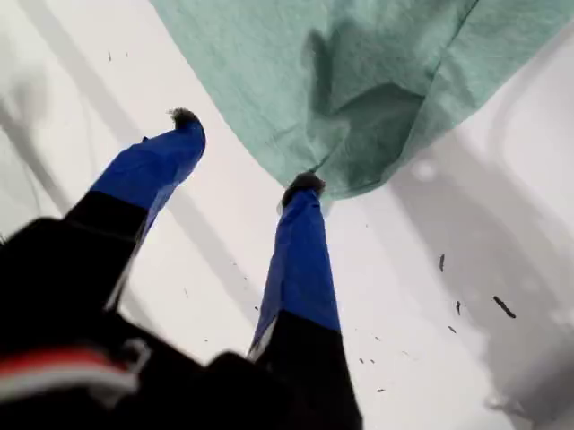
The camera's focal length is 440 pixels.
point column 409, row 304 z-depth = 294mm
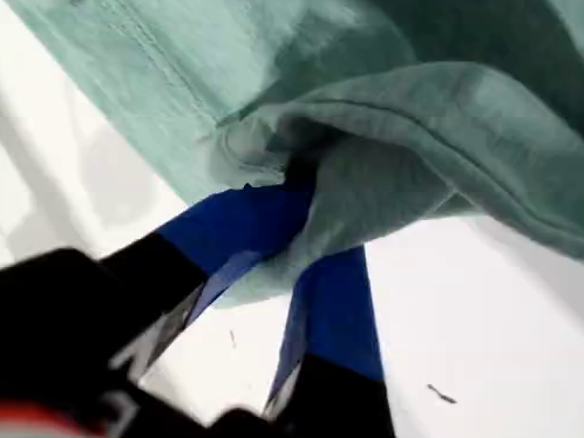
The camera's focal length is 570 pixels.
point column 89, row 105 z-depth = 291mm
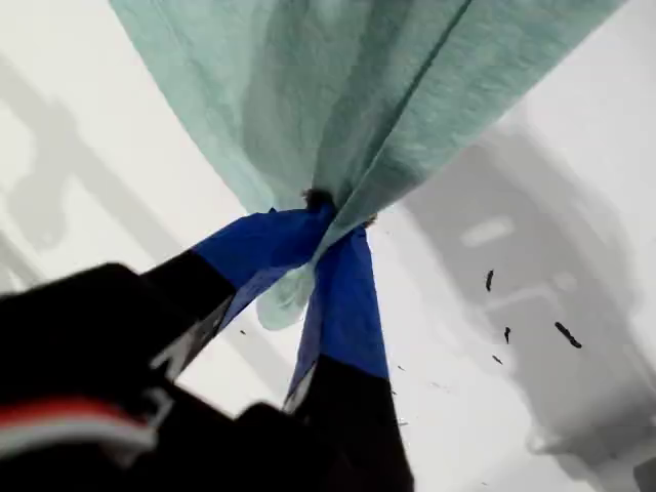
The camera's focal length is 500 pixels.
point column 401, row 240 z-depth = 242mm
